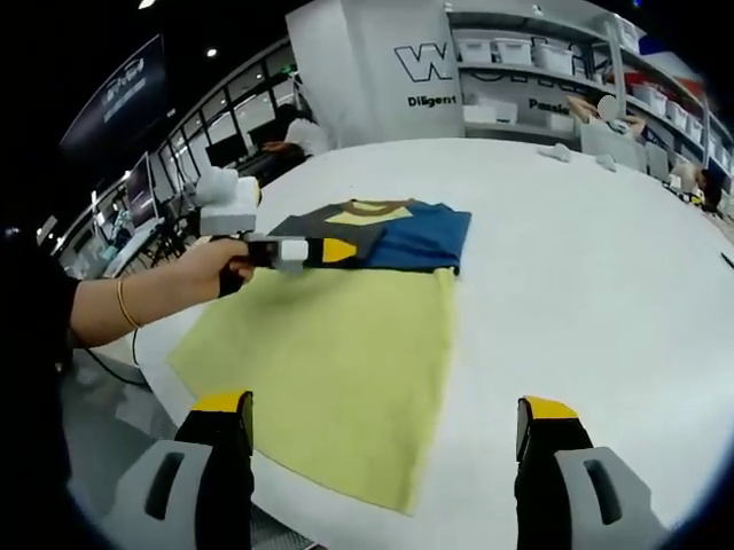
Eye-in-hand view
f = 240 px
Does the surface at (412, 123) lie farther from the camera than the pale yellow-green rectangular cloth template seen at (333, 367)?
Yes
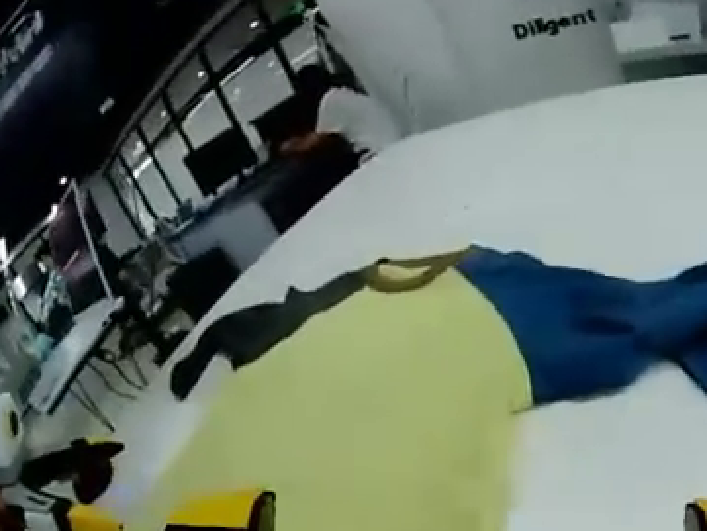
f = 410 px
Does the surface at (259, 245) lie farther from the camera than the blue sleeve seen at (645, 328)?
Yes
